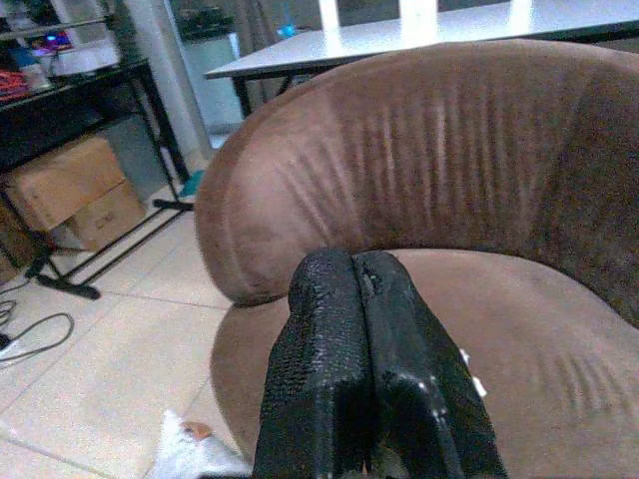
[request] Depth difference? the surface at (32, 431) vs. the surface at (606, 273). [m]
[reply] 0.457 metres
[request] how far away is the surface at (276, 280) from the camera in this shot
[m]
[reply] 0.748 metres
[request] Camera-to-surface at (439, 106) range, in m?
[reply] 0.733 metres
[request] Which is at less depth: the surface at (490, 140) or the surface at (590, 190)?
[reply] the surface at (590, 190)
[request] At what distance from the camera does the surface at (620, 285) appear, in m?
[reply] 0.585 metres
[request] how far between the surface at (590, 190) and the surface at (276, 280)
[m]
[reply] 0.530 metres
